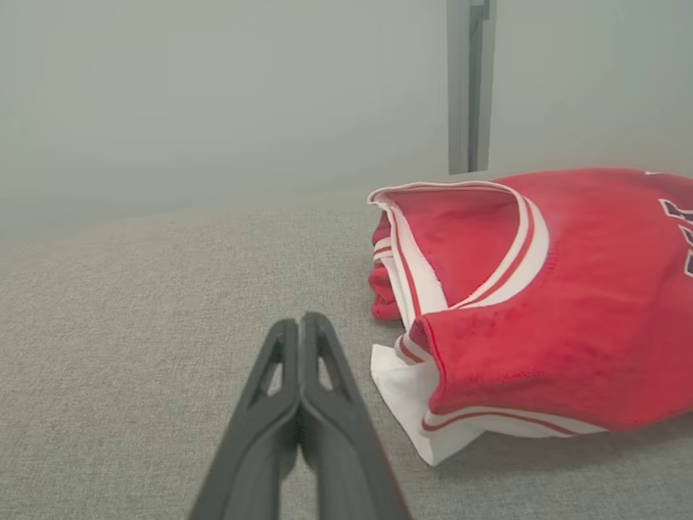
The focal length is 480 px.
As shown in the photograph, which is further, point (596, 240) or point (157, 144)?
point (157, 144)

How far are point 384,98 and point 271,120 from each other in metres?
0.182

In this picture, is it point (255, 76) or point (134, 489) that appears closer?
point (134, 489)

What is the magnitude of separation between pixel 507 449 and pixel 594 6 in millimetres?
710

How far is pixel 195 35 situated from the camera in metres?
0.721

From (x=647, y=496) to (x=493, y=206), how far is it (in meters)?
0.170

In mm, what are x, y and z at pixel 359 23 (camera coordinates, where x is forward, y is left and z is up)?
(723, -17, 343)

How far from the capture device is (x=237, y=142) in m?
0.805

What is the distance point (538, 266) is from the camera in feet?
0.823

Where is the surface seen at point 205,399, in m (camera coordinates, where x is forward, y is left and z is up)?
(0.265, 0.081, -0.080)

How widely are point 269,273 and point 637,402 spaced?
24.2 centimetres

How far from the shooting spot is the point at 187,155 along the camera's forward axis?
81.2cm

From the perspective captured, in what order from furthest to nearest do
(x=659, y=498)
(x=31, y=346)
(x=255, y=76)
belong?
(x=255, y=76)
(x=31, y=346)
(x=659, y=498)

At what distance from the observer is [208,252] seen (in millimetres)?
419

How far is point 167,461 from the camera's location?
0.236m

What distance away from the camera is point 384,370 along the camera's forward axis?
0.832 feet

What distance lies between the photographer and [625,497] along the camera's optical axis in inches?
8.01

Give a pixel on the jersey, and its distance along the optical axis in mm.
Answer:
(608,298), 227 mm
